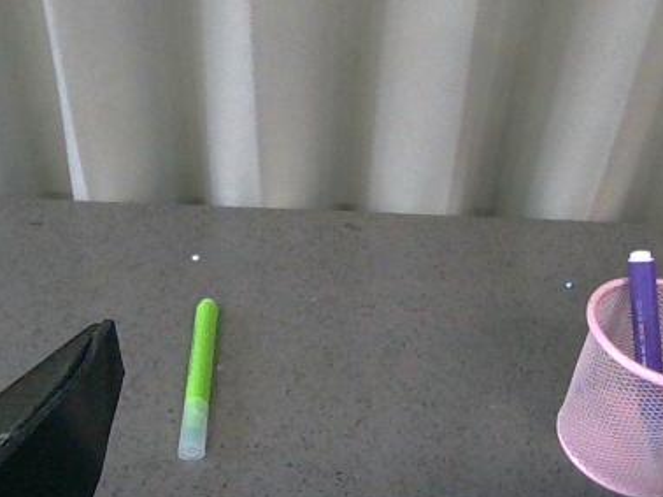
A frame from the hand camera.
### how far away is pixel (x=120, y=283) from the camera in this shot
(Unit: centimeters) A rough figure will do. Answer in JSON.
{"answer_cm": 55}

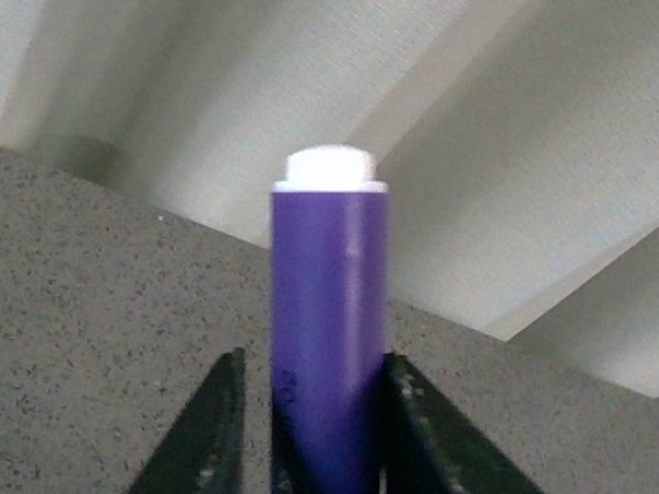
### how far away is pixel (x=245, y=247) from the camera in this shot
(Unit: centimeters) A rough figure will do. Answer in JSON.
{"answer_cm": 37}

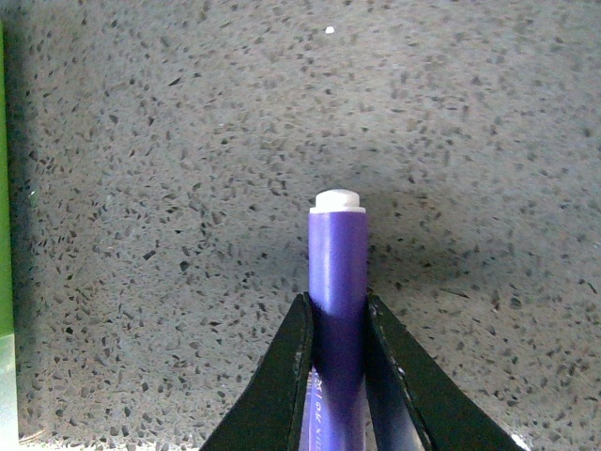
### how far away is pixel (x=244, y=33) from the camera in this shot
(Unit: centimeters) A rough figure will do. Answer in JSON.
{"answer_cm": 11}

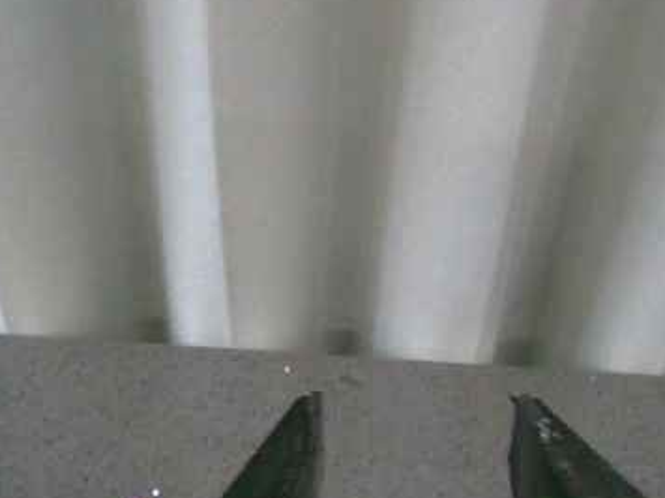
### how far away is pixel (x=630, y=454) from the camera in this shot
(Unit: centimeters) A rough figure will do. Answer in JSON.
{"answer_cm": 47}

